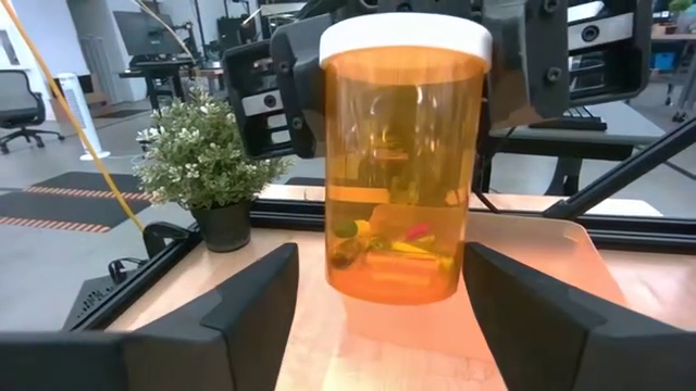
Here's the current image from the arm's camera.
The estimate for the length of the amber medicine bottle at (x=399, y=186) is 60 millimeters.
The real width of the amber medicine bottle at (x=399, y=186) is roughly 36 millimeters.
